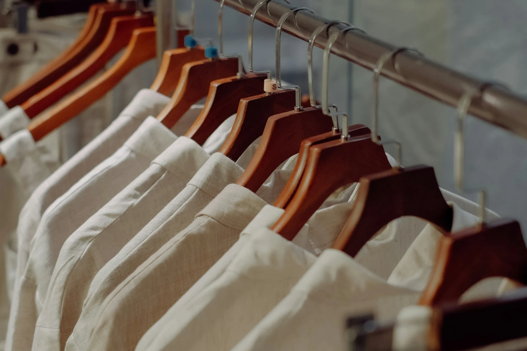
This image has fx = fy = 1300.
the hanger hook near (x=460, y=139) longest visible dimension: 9.9 cm
depth of the dark brown wooden hanger near (x=478, y=260): 97.0 cm
the hanger hook near (x=460, y=139) vs the wooden hanger near (x=85, y=65) closest: The hanger hook
point-to-point distance the wooden hanger near (x=85, y=65)–the hanger hook near (x=460, y=139): 90.0 cm
